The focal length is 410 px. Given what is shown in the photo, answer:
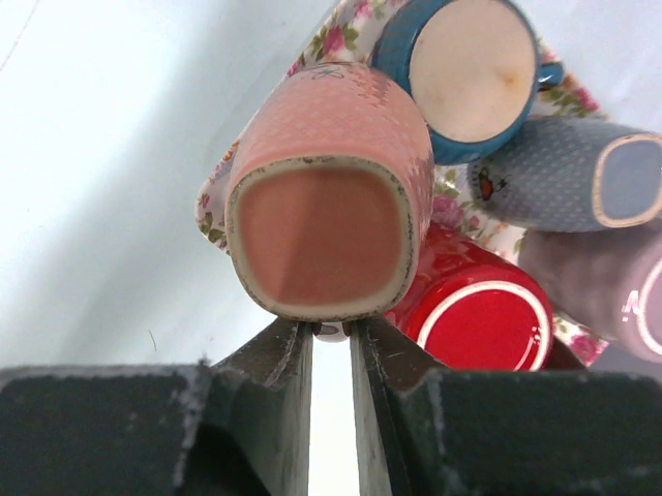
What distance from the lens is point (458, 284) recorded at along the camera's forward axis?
0.186 m

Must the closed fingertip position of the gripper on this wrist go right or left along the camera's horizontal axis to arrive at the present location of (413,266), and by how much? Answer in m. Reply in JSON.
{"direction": "right", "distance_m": 0.020}

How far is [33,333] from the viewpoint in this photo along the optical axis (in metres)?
0.245

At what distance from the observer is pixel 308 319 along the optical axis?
3.98 inches

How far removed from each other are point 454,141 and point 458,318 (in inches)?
3.31

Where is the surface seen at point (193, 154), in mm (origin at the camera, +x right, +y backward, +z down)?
(-82, -234, -56)

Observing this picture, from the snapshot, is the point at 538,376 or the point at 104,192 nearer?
the point at 538,376

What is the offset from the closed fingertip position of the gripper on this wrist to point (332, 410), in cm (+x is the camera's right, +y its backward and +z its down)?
(-0.1, -14.5, 10.0)

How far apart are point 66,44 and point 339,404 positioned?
0.906 feet

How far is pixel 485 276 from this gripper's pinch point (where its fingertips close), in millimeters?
80

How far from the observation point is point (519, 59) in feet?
0.609

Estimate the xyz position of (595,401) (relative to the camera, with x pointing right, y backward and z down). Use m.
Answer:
(0.021, -0.033, 0.012)

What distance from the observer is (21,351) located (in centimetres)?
24.7

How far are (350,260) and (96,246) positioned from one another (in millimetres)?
204

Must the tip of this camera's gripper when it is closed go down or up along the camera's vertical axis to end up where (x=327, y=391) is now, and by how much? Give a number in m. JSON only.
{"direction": "down", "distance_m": 0.084}

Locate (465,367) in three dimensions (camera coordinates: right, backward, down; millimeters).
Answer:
(63, -195, 57)

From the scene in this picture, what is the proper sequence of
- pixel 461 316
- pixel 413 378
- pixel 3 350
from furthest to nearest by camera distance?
1. pixel 3 350
2. pixel 461 316
3. pixel 413 378

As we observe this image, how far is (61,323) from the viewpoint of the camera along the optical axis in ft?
0.808

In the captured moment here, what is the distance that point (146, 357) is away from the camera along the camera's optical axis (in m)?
0.261

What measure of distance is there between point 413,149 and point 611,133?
131 mm

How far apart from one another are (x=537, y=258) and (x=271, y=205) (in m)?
0.230

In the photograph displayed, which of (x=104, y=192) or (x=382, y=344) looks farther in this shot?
(x=104, y=192)

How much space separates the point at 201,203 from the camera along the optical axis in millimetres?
226

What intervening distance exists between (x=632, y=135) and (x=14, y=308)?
0.341m

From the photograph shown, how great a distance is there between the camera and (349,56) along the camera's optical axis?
232mm

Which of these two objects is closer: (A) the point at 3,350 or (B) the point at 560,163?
(B) the point at 560,163

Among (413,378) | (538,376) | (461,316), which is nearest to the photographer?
(538,376)
